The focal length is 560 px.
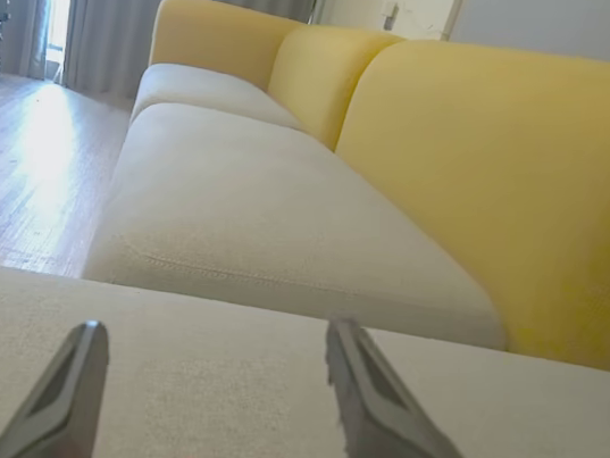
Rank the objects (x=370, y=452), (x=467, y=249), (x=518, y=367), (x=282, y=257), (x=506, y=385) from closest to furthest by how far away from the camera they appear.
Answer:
1. (x=370, y=452)
2. (x=506, y=385)
3. (x=518, y=367)
4. (x=282, y=257)
5. (x=467, y=249)

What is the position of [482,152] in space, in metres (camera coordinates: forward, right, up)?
(1.020, 0.295, 0.126)

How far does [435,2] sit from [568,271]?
1540 millimetres

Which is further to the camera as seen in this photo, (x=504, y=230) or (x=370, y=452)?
(x=504, y=230)

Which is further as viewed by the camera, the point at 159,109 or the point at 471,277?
the point at 159,109

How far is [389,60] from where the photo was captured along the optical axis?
1.569 m

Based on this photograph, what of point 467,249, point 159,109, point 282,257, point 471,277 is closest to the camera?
point 282,257

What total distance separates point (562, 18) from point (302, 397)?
1366 millimetres

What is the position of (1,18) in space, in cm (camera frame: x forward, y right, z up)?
(302.3, -170.7, 120.3)

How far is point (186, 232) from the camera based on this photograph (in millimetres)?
693

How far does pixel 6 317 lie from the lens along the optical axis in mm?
369

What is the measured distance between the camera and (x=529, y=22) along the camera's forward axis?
1.563 metres

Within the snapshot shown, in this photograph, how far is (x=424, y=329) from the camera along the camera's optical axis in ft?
2.401

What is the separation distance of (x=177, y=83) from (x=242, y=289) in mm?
1587

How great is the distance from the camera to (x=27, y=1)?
10.817 ft

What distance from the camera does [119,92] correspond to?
3601 mm

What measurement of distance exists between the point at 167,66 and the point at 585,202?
2.260 metres

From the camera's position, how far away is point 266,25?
112.23 inches

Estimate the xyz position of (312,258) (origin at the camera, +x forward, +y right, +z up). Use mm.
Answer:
(728, 9, -39)

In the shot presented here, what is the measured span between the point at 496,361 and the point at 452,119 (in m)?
0.701

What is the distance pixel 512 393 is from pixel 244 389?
0.236 metres

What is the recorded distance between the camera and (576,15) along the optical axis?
1.398 metres

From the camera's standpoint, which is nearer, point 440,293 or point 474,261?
point 440,293
